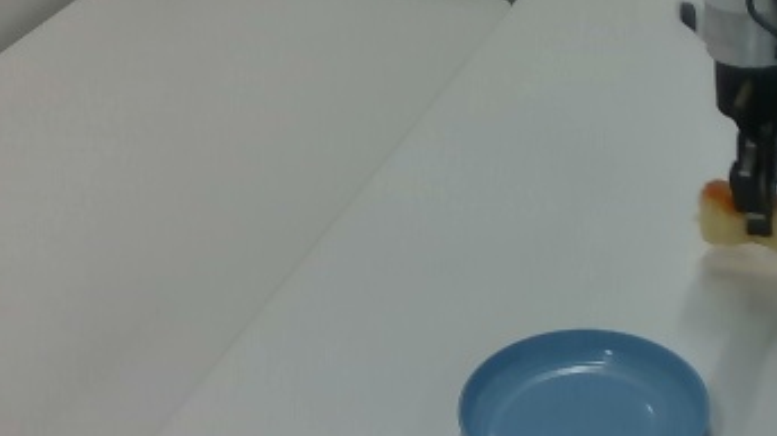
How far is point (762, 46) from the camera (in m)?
1.094
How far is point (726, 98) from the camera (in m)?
1.147
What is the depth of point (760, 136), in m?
1.149
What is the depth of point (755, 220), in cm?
121.6
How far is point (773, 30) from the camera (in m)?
1.086
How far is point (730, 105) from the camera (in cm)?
114.6
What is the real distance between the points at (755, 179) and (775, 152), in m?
0.044
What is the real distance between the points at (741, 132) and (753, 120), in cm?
1.6
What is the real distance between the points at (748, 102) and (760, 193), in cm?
7.8
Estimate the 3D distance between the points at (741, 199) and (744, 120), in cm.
7.3
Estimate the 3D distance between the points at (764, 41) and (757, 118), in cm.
7.3
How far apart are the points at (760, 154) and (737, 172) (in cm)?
2.7
